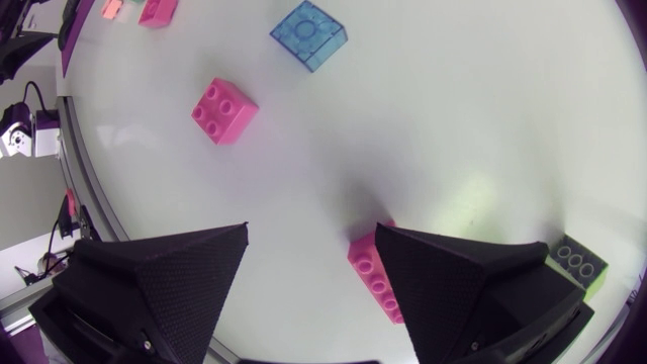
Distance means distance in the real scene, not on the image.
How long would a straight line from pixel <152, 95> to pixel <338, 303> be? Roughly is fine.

About 9 inches apart.

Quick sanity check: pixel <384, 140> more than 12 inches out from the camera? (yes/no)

no

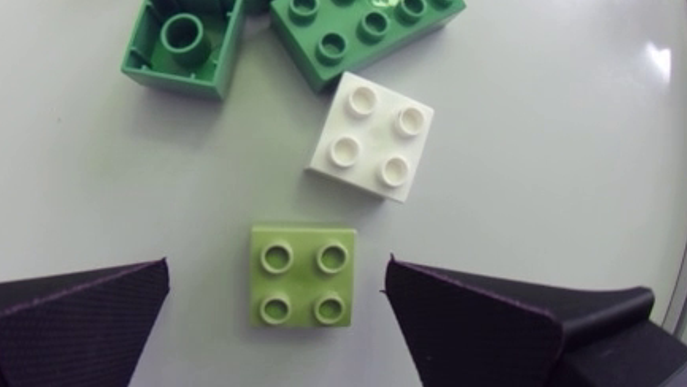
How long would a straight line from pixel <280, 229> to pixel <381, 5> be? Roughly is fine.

About 3 inches apart.

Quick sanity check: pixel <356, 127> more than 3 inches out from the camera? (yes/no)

yes

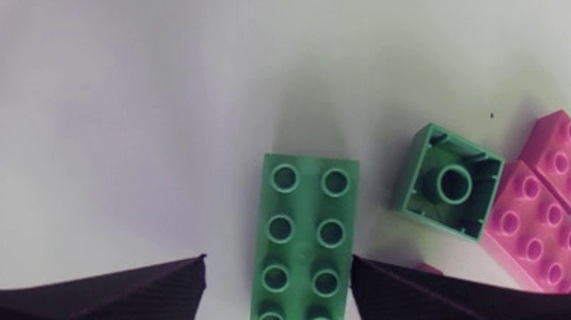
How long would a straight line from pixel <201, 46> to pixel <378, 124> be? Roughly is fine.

About 3 inches apart.

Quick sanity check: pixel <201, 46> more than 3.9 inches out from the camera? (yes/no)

yes

